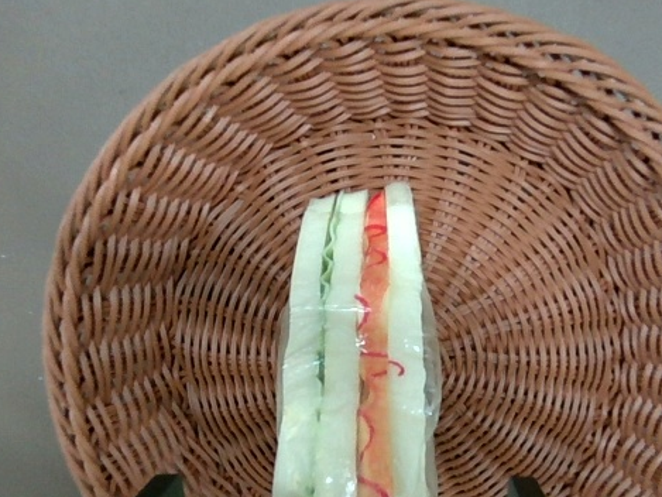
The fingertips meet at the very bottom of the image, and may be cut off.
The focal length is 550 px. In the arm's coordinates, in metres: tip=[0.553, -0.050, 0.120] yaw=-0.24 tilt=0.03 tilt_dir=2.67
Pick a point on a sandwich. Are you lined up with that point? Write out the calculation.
Sandwich: pixel (354, 414)
Going straight down, the gripper lands at: (350, 484)
Error right in the picture ≈ 0.001 m
Error up in the picture ≈ 0.017 m
Picture right, in the arm's axes = (cos(yaw), sin(yaw)) = (cos(-0.24), sin(-0.24)) = (0.971, -0.238)
Picture up, in the arm's axes = (-sin(yaw), cos(yaw)) = (0.238, 0.971)
Move = error right × picture right + error up × picture up = 0.001 × (0.971, -0.238) + 0.017 × (0.238, 0.971) = (0.005, 0.016) m
New position = tip + move = (0.553, -0.050) + (0.005, 0.016) = (0.558, -0.034) m
Length of the move = √(0.005² + 0.016²) = 0.017 m
Lined up (within 0.02 m)? 0.017 < 0.02, so yes
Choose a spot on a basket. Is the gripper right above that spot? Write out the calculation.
Basket: pixel (600, 247)
Going straight down, the gripper lands at: (350, 484)
Error right in the picture ≈ 0.110 m
Error up in the picture ≈ 0.064 m
Picture right, in the arm's axes = (cos(yaw), sin(yaw)) = (cos(-0.24), sin(-0.24)) = (0.971, -0.238)
Picture up, in the arm's axes = (-sin(yaw), cos(yaw)) = (0.238, 0.971)
Move = error right × picture right + error up × picture up = 0.110 × (0.971, -0.238) + 0.064 × (0.238, 0.971) = (0.122, 0.036) m
New position = tip + move = (0.553, -0.050) + (0.122, 0.036) = (0.675, -0.014) m
Length of the move = √(0.122² + 0.036²) = 0.127 m
Lined up (within 0.02 m)? 0.127 ≥ 0.02, so no
